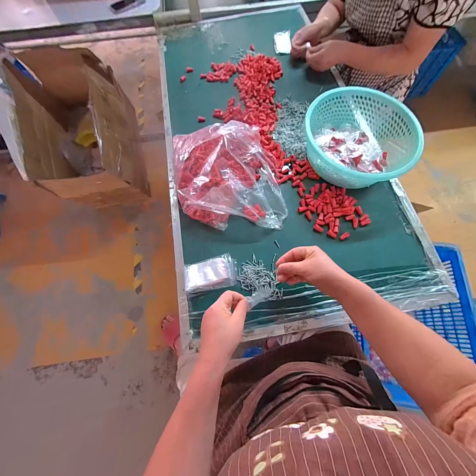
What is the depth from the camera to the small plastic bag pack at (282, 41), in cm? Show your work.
Edges: (282, 31), (282, 54)
Physical size parallel to the image plane ≈ 8.4 cm
Size in the image = 54 − 31 = 23 px
Focal length ≈ 230 px
Depth = focal length × physical size / size in the image = 230 × 8.4 / 23 = 84.0 cm
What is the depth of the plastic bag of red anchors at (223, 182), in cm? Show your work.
Edges: (174, 183), (277, 183)
Physical size parallel to the image plane ≈ 26.5 cm
Size in the image = 277 − 174 = 103 px
Depth = focal length × physical size / size in the image = 230 × 26.5 / 103 = 59.2 cm
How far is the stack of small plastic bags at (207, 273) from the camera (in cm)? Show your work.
Edges: (184, 278), (236, 268)
Physical size parallel to the image plane ≈ 12.2 cm
Size in the image = √((236 − 184)² + (278 − 268)²) = 53 px
Depth = focal length × physical size / size in the image = 230 × 12.2 / 53 = 52.9 cm
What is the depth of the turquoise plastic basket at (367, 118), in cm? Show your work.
Edges: (305, 135), (423, 135)
Physical size parallel to the image plane ≈ 30.8 cm
Size in the image = 423 − 305 = 118 px
Depth = focal length × physical size / size in the image = 230 × 30.8 / 118 = 60.0 cm
